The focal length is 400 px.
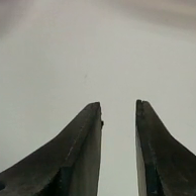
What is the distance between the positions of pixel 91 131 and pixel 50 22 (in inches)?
18.85

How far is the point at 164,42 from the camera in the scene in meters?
0.437

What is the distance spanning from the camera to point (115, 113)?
1.482ft

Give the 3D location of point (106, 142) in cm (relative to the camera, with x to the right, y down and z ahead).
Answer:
(1.0, 4.8, 44.7)

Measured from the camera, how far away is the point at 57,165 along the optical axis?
3.50 inches

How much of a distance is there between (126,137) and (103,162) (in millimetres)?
38

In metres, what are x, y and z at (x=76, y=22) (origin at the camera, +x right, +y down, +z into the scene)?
(-0.029, -0.102, 0.539)

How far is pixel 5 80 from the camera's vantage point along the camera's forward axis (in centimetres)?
59.7

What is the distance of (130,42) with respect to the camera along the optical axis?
468mm

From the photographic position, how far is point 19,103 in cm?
56.1

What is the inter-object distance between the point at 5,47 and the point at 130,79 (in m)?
0.254

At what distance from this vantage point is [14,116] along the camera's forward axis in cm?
56.0

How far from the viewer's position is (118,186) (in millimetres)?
422

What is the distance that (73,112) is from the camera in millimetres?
493

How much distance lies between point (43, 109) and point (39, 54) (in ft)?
0.286

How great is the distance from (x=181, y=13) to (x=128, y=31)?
0.070m

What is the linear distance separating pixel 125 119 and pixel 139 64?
0.213 feet

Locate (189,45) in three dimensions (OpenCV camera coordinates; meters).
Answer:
(0.097, -0.055, 0.415)
